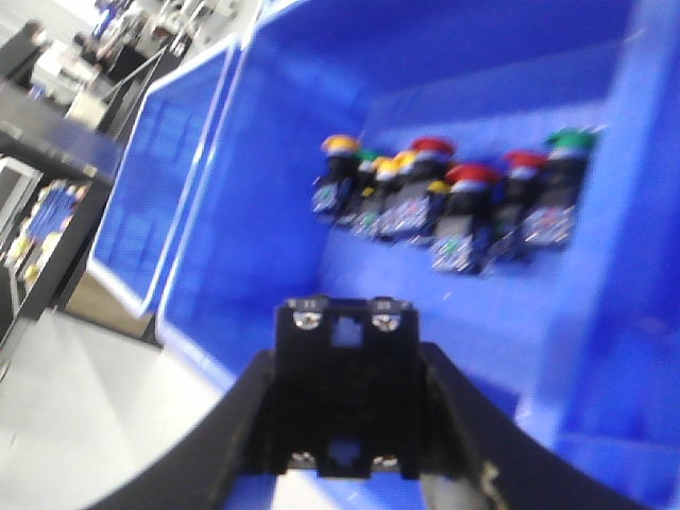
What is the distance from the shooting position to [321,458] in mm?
97

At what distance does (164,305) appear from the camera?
0.508 meters

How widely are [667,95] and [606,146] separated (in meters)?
0.024

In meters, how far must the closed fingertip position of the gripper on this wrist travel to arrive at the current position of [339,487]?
0.149

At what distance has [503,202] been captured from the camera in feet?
1.239

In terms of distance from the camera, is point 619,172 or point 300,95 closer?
point 619,172

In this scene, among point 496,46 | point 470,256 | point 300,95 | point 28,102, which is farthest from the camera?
point 28,102

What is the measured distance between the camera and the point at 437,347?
0.111m

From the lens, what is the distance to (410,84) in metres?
0.544

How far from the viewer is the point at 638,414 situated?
0.609ft

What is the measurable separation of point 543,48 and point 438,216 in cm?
15.3

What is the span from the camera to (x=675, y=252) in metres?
0.184

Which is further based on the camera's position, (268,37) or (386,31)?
(268,37)

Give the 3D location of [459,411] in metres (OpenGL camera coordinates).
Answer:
(0.020, -0.027, -0.084)

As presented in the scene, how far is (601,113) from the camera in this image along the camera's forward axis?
1.208ft

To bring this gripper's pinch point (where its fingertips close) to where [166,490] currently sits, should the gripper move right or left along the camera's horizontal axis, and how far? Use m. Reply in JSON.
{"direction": "left", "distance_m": 0.024}

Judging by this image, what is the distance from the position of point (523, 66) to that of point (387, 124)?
6.71 inches

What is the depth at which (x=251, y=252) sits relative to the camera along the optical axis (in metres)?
0.550

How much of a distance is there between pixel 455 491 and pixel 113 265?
0.910m

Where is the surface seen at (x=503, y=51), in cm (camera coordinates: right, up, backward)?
(13.6, 15.6, -43.0)

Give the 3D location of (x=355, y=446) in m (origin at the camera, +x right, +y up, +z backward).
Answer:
(0.003, -0.038, -0.098)

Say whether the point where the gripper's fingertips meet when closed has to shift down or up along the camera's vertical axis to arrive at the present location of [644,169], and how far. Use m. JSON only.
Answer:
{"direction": "up", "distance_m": 0.056}

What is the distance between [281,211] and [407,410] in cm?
47.6

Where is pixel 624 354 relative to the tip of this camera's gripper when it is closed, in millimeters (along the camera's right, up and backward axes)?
(93, -5, -60)

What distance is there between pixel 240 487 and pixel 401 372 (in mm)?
36

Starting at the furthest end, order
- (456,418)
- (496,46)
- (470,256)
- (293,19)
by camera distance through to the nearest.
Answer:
(293,19)
(496,46)
(470,256)
(456,418)

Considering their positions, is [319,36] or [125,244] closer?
[319,36]
